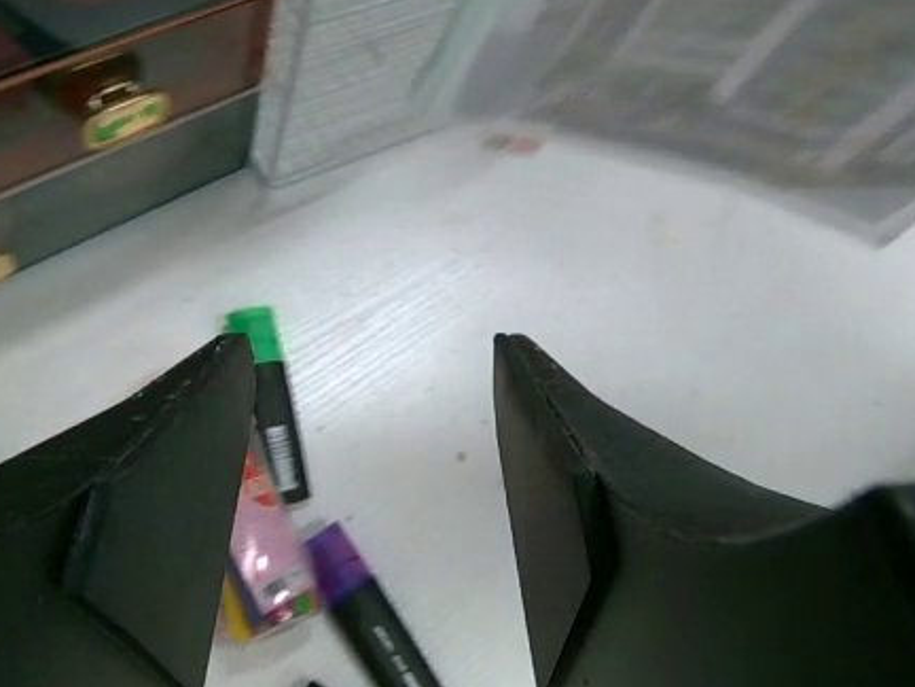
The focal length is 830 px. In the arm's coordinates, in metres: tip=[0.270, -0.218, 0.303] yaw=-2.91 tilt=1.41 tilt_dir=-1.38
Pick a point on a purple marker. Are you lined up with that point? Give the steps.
Purple marker: at (373, 641)
Going straight down, the gripper lands at: (262, 573)
Offset right in the picture ~ 0.056 m
Offset up in the picture ~ -0.024 m
Picture right, in the arm's axes = (cos(yaw), sin(yaw)) = (cos(-2.91), sin(-2.91)) = (-0.973, -0.230)
Picture up, in the arm's axes = (-sin(yaw), cos(yaw)) = (0.230, -0.973)
Move = offset right * picture right + offset up * picture up = 0.056 * (-0.973, -0.230) + (-0.024) * (0.230, -0.973) = (-0.060, 0.010) m
Target = tip + move = (0.270, -0.218) + (-0.060, 0.010) = (0.210, -0.208) m
Distance to move = sqrt((-0.060)**2 + 0.010**2) = 0.061 m
Lined up (within 0.02 m)? 0.061 >= 0.02, so no
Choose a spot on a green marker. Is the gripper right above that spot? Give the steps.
Green marker: at (272, 397)
Going straight down, the gripper lands at: (262, 573)
Offset right in the picture ~ 0.001 m
Offset up in the picture ~ 0.090 m
Picture right, in the arm's axes = (cos(yaw), sin(yaw)) = (cos(-2.91), sin(-2.91)) = (-0.973, -0.230)
Picture up, in the arm's axes = (-sin(yaw), cos(yaw)) = (0.230, -0.973)
Move = offset right * picture right + offset up * picture up = 0.001 * (-0.973, -0.230) + 0.090 * (0.230, -0.973) = (0.020, -0.088) m
Target = tip + move = (0.270, -0.218) + (0.020, -0.088) = (0.290, -0.306) m
Distance to move = sqrt(0.020**2 + (-0.088)**2) = 0.090 m
Lined up (within 0.02 m)? 0.090 >= 0.02, so no
